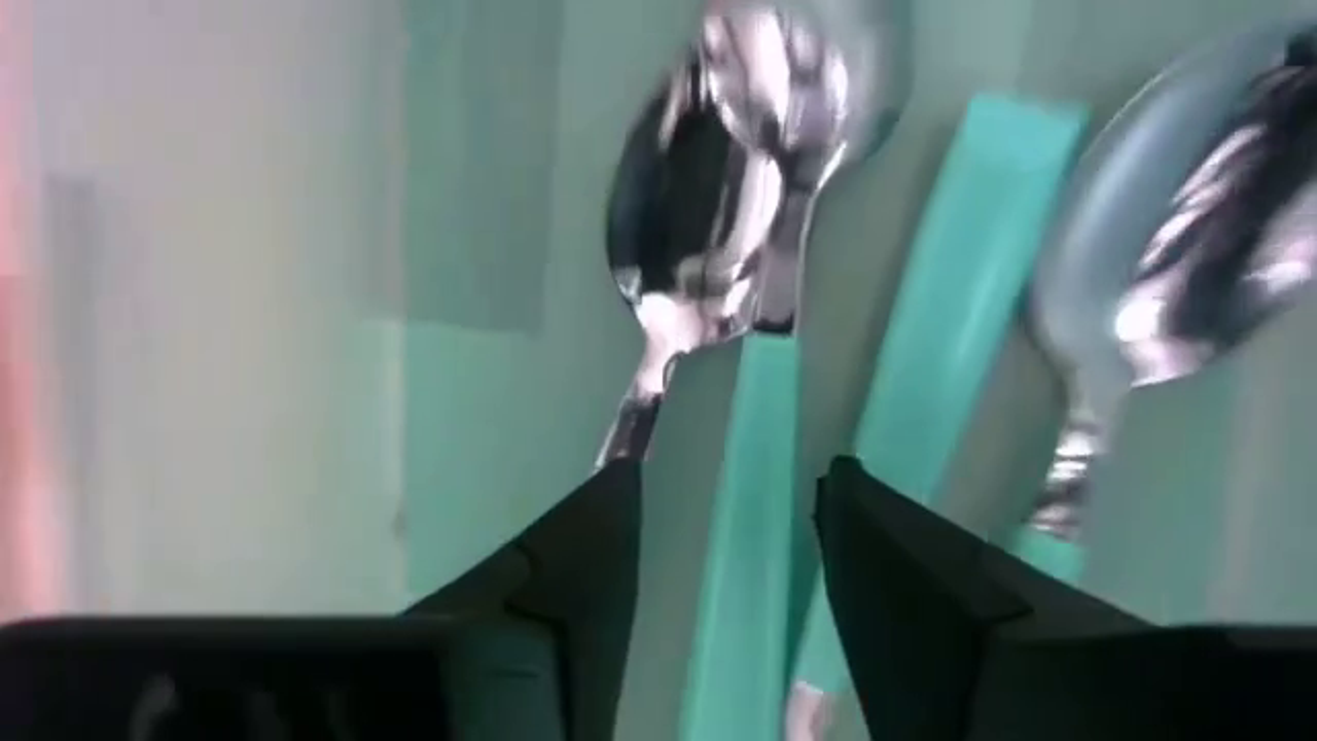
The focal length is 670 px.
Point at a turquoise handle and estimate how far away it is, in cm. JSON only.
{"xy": [737, 659], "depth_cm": 12.4}
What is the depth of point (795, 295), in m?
0.117
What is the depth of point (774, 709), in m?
0.123
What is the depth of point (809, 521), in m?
0.122
